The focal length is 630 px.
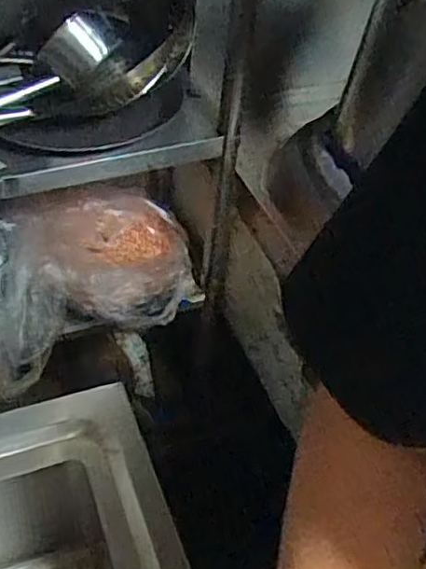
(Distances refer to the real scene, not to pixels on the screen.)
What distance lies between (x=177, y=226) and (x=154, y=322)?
227 mm

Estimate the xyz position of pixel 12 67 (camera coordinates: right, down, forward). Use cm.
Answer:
(-33.3, -36.0, 100.9)

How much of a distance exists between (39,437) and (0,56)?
65.1 cm

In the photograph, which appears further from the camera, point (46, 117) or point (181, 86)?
point (181, 86)

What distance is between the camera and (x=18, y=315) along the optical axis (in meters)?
1.085

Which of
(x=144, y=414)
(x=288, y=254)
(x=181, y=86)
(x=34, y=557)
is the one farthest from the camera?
(x=144, y=414)

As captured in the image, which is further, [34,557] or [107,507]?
[34,557]

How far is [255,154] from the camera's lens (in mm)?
1384

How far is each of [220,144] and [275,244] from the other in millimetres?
190

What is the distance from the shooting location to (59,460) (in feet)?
2.359

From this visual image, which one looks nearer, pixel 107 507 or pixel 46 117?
pixel 107 507

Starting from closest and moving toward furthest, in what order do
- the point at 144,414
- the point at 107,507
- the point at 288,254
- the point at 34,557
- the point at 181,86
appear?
the point at 107,507, the point at 34,557, the point at 288,254, the point at 181,86, the point at 144,414

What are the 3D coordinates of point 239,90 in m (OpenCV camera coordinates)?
(0.040, -0.306, 0.981)

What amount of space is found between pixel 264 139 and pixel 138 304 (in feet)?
1.568

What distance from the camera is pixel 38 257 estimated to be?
113.9cm

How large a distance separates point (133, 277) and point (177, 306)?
11.3 cm

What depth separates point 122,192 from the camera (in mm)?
1313

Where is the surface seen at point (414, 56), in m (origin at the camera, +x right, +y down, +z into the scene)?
(0.289, -0.330, 0.919)

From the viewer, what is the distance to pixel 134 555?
668 millimetres

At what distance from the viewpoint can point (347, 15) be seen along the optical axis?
132.4 centimetres

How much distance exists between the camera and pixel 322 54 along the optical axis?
52.81 inches

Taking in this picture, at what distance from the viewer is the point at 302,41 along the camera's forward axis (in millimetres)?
1303

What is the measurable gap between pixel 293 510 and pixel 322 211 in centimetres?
68.2
